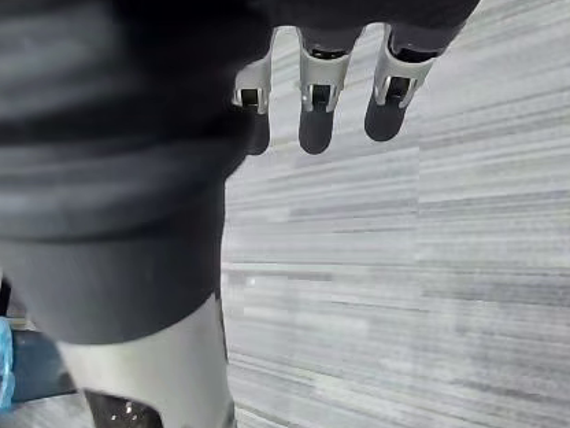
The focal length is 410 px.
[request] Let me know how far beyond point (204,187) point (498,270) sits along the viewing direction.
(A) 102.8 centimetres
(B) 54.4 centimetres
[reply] B
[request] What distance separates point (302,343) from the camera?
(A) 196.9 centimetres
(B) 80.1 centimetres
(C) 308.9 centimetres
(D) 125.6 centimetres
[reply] B
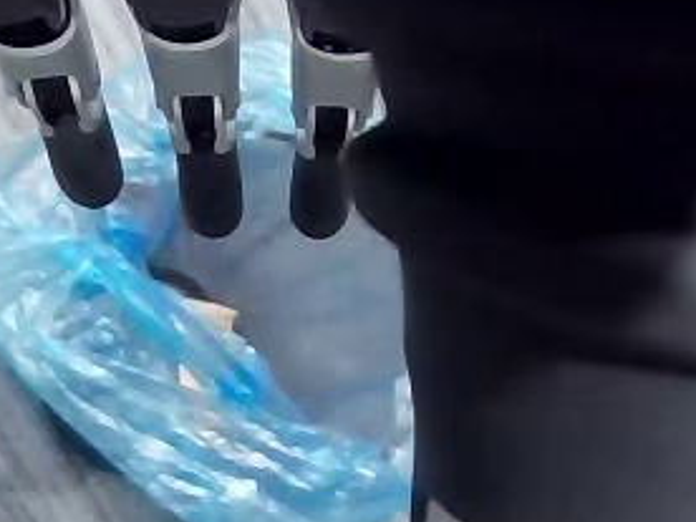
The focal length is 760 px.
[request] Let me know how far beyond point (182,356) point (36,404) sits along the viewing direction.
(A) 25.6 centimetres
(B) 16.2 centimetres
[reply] A
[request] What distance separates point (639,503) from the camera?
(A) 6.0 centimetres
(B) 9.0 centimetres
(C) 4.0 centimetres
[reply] A
